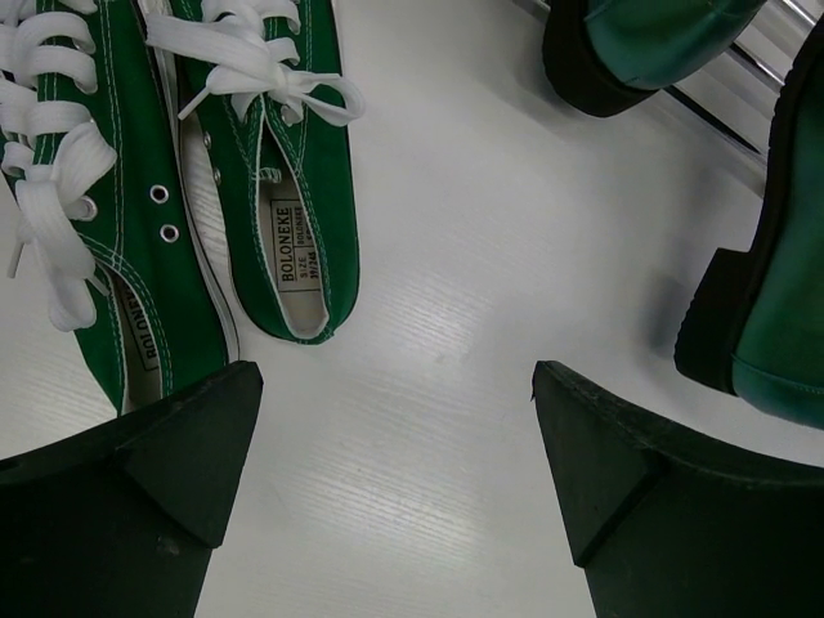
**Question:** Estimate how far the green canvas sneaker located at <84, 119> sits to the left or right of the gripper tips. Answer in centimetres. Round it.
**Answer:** Maybe 12 cm to the left.

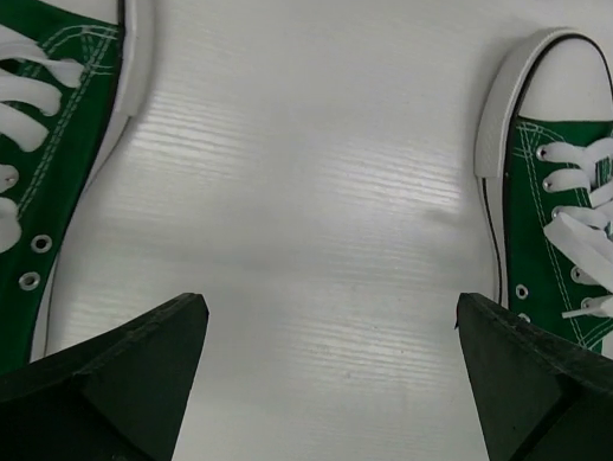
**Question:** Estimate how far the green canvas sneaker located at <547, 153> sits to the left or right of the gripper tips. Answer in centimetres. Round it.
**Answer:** Maybe 12 cm to the right.

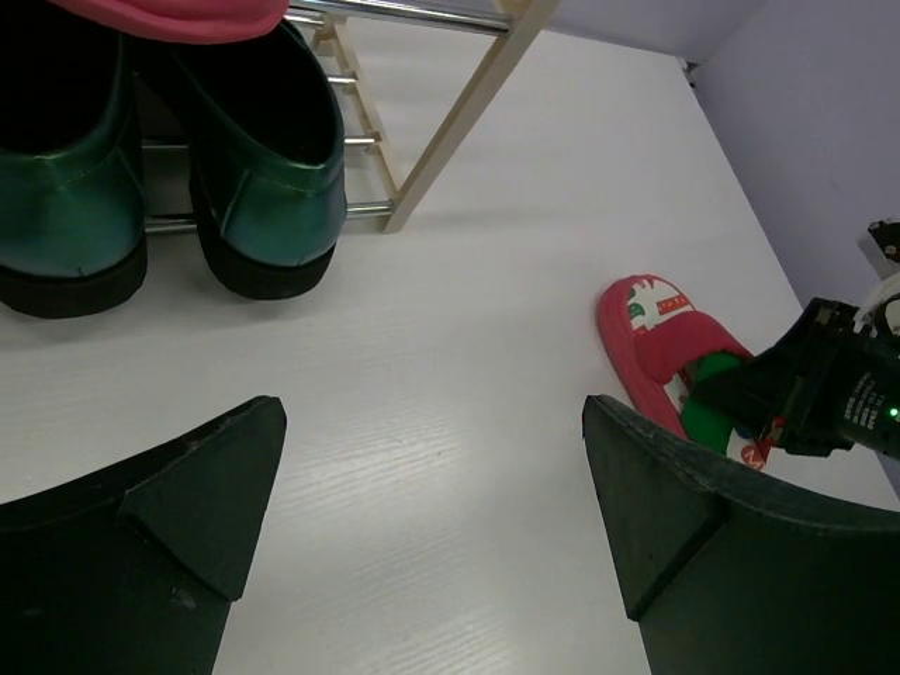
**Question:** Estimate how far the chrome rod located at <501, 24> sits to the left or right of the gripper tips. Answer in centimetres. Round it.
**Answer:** Maybe 3 cm to the right.

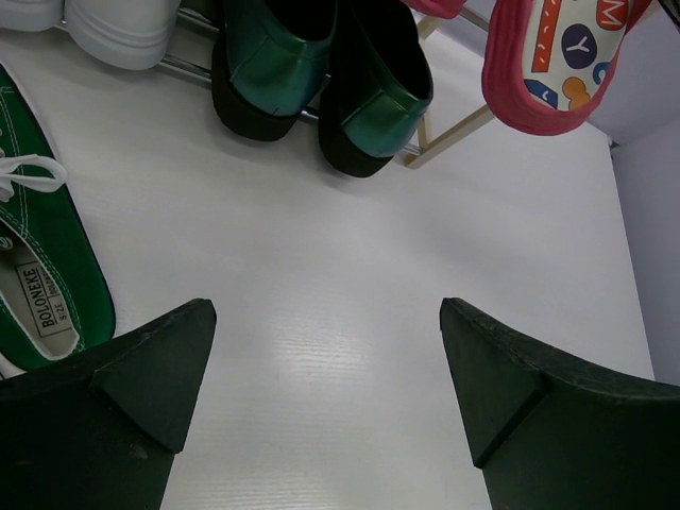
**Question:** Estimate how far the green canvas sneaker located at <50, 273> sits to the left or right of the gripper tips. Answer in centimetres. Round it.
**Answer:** Maybe 17 cm to the left.

